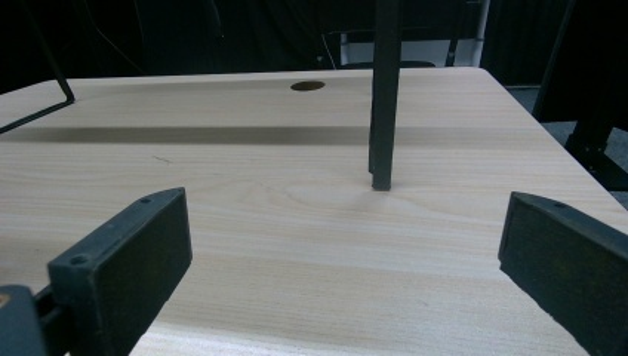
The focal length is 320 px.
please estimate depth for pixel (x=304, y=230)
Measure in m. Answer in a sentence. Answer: Pixel (x=304, y=230) has a depth from the camera of 0.229m.
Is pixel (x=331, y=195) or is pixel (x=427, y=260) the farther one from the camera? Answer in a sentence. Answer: Ranking pixel (x=331, y=195) and pixel (x=427, y=260) by depth, the farther comes out as pixel (x=331, y=195).
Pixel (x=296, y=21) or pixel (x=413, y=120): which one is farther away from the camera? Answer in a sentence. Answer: Comparing how far pixel (x=296, y=21) and pixel (x=413, y=120) are from the camera, the farther is pixel (x=296, y=21).
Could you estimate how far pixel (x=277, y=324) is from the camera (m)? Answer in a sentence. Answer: In camera coordinates, pixel (x=277, y=324) has a depth of 0.167m.
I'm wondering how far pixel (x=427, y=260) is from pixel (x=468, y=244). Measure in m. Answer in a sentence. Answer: Pixel (x=468, y=244) and pixel (x=427, y=260) sit about 0.033m from each other.
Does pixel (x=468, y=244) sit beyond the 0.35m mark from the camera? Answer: Nope.
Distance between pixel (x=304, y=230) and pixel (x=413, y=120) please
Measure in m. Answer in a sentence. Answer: A straight line from pixel (x=304, y=230) to pixel (x=413, y=120) would be 0.227m long.
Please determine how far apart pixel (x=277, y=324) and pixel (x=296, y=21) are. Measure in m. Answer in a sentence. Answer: The distance separating pixel (x=277, y=324) and pixel (x=296, y=21) is roughly 2.473m.
